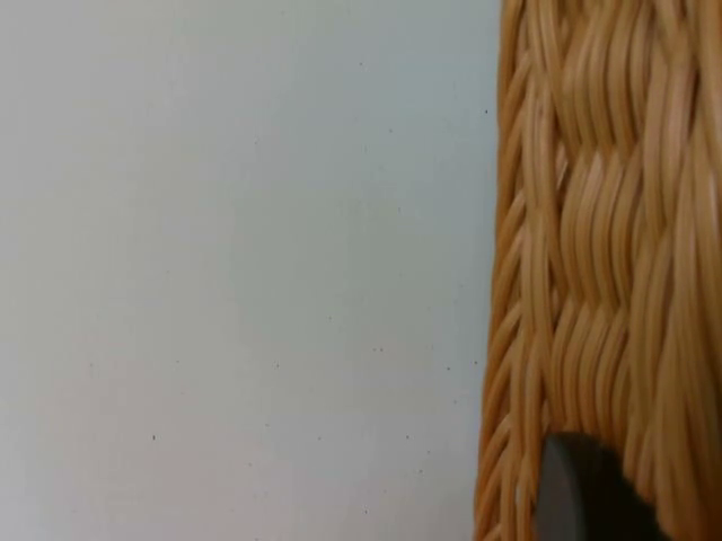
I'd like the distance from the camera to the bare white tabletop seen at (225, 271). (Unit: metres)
0.233
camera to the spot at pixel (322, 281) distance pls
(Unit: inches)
9.8
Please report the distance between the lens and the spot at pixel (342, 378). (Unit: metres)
0.251
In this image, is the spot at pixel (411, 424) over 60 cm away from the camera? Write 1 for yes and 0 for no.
0
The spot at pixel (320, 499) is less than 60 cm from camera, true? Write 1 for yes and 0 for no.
1
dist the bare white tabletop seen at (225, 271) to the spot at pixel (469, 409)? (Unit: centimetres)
11.5
